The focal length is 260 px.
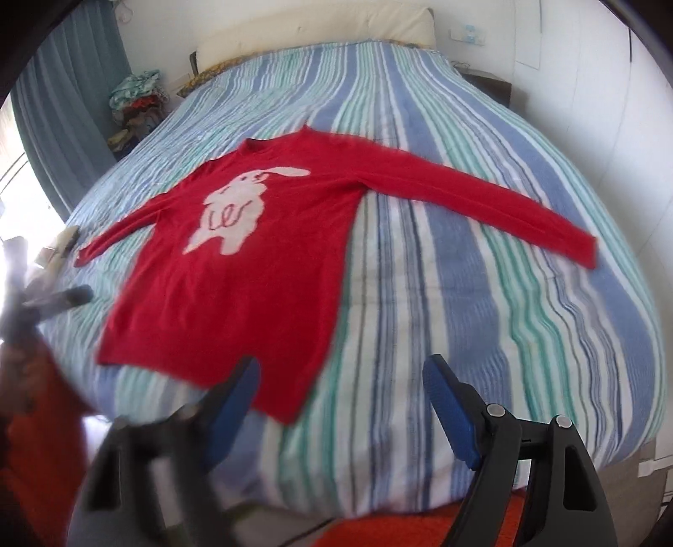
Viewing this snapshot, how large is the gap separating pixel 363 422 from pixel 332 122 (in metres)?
0.586

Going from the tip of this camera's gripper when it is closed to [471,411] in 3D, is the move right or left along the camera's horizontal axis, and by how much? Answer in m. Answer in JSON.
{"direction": "right", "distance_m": 0.043}

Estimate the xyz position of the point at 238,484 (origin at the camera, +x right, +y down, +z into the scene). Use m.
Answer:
(-0.087, 0.166, 0.160)

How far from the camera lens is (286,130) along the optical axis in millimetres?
512

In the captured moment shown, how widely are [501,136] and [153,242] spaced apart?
0.696 m

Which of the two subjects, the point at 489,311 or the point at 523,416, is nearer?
the point at 523,416

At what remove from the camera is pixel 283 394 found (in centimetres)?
19.9

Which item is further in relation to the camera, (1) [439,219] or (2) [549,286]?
(1) [439,219]

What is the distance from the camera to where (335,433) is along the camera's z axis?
6.90 inches

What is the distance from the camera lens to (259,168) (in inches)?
16.56

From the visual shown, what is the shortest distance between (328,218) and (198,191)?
30.3 cm

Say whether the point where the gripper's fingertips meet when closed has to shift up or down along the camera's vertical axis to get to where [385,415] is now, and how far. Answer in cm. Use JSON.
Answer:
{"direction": "down", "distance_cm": 6.0}

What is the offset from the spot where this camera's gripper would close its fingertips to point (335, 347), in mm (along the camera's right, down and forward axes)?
(-6, 14, 90)

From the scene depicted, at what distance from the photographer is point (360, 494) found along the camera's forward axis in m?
0.148

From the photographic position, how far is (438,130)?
0.429m

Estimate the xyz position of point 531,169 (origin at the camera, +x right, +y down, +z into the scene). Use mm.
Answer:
(325, -203, 315)

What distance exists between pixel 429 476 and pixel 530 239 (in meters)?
0.283

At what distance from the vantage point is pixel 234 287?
269mm

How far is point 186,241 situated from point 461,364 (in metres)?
0.388

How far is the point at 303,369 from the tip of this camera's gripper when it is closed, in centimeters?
9.3

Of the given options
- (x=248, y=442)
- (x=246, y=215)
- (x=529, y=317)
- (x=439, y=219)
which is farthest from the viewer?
(x=246, y=215)

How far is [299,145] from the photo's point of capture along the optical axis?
16.99 inches

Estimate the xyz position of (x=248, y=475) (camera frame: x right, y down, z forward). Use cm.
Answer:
(-7.6, 15.5, 16.4)

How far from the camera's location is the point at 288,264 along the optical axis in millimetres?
278

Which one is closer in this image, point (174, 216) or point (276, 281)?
point (276, 281)

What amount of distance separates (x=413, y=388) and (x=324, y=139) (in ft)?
1.454

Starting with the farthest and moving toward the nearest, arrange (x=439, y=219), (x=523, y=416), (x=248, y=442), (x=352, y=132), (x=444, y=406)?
(x=352, y=132), (x=439, y=219), (x=248, y=442), (x=523, y=416), (x=444, y=406)
